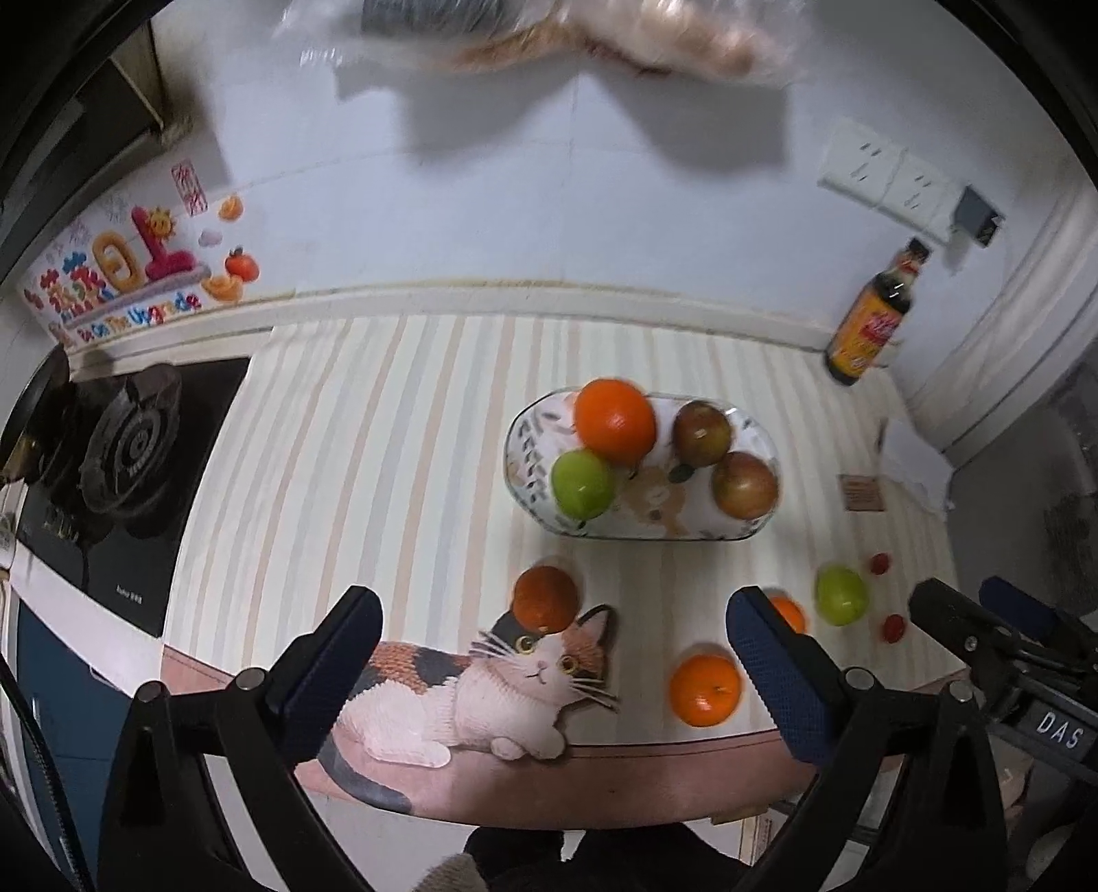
The orange seen at (615, 419) has a width of 81 mm.
The z-distance from the camera to the small brown card seen at (859, 490) is 410 mm.
The white patterned plate seen at (657, 503) has a depth from the camera of 387 mm.
Relative to the camera, the orange seen at (615, 419) sits at a depth of 354 mm.
